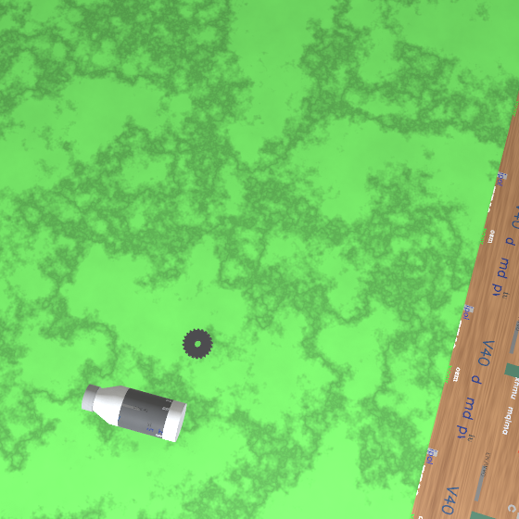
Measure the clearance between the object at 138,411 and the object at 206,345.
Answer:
5.4 cm.
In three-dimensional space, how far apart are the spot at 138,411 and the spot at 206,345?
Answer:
11.2 cm.
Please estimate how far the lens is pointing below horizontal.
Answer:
79°.
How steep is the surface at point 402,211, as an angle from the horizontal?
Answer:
0°.
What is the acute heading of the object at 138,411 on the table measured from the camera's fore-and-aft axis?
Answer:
74°.
